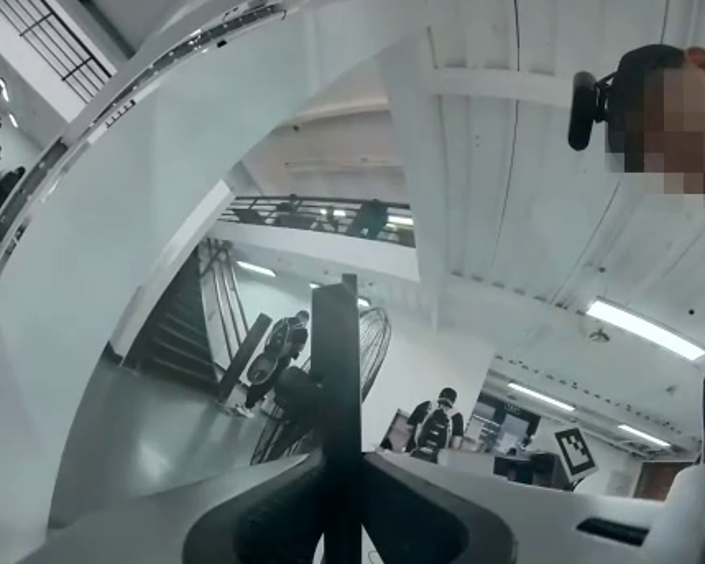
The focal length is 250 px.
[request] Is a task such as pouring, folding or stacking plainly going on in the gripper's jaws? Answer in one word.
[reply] No
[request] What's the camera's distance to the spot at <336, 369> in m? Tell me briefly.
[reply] Looks like 0.10 m.
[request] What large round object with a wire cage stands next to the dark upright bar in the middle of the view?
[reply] A fan
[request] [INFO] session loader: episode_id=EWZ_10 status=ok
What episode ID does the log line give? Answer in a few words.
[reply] EWZ_10
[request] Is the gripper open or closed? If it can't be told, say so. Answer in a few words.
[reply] Looks closed
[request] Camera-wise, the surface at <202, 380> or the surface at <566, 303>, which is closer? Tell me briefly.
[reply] The surface at <566, 303>, it seems.
